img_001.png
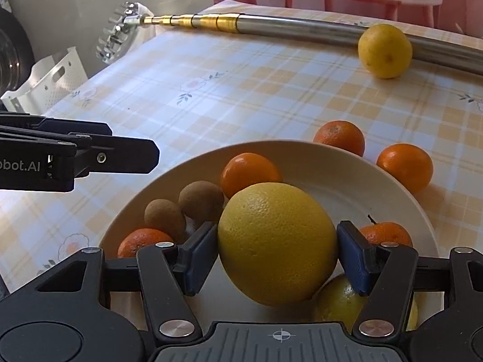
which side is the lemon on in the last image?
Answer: right
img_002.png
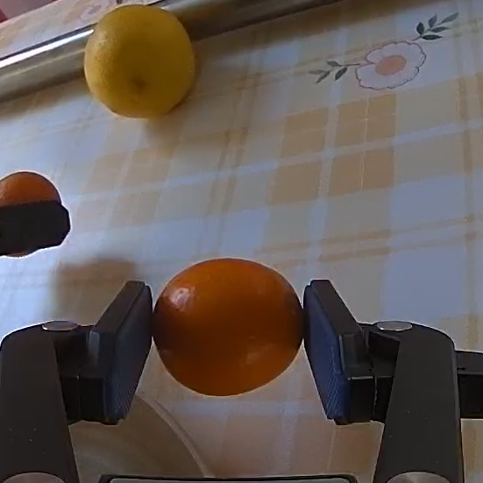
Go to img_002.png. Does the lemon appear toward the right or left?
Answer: left
